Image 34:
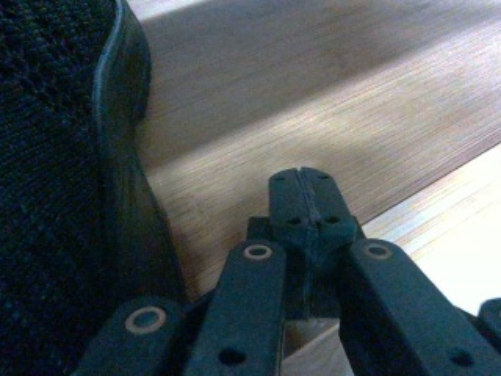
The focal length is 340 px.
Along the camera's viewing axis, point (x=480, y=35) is 0.162 m out.
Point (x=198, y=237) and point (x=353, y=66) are 0.106 m apart.
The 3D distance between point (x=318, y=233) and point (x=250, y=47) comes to 0.123 m.
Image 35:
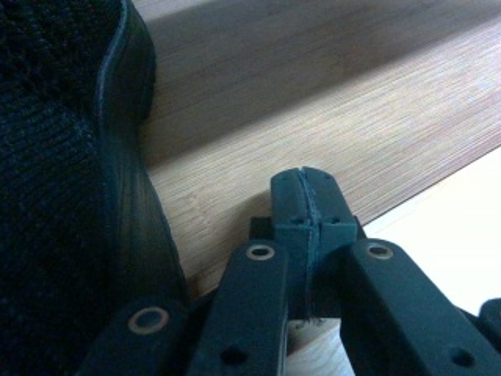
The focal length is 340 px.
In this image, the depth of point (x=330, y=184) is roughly 0.089 m.
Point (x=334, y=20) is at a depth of 0.175 m.
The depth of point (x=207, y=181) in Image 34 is 0.126 m.
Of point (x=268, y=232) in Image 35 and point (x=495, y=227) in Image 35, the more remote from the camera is point (x=495, y=227) in Image 35.
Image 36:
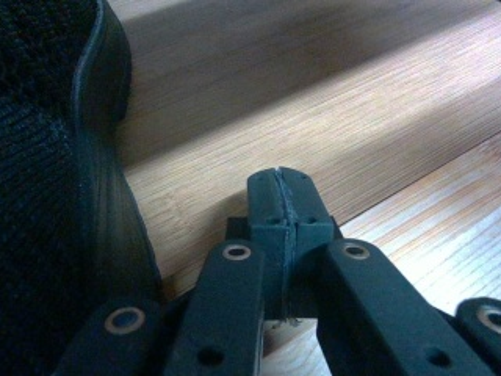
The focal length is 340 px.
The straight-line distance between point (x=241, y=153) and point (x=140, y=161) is 0.039 m.
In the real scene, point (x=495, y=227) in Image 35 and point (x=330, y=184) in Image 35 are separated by 0.065 m, point to point.
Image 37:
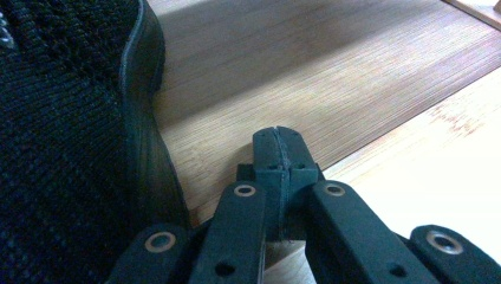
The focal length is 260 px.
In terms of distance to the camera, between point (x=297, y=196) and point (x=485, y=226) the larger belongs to point (x=485, y=226).
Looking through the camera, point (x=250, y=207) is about 0.064 m away.
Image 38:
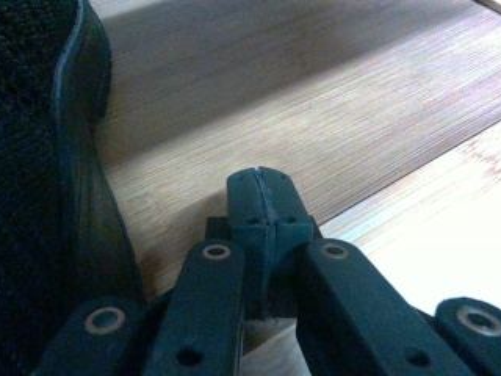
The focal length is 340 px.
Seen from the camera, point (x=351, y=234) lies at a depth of 0.114 m.
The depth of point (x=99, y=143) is 0.132 m.
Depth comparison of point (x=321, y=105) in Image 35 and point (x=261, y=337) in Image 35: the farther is point (x=321, y=105) in Image 35.
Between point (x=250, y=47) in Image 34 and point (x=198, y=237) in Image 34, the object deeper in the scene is point (x=250, y=47) in Image 34.
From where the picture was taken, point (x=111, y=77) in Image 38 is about 0.153 m away.
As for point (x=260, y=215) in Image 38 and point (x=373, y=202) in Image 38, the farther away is point (x=373, y=202) in Image 38.
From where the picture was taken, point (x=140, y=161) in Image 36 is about 0.130 m away.
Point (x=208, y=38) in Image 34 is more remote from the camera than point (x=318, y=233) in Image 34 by 0.099 m.
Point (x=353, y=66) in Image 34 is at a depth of 0.155 m.
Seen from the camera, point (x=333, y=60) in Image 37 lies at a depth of 0.151 m.
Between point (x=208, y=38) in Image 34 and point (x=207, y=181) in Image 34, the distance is 0.087 m.
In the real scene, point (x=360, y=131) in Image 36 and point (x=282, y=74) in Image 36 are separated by 0.045 m, point to point.
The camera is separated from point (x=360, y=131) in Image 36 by 0.136 m.
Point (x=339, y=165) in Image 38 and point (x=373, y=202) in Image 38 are 0.019 m apart.
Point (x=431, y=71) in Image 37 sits 0.144 m from the camera.
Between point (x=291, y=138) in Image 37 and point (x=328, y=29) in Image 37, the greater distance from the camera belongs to point (x=328, y=29) in Image 37.
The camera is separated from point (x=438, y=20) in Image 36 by 0.174 m.
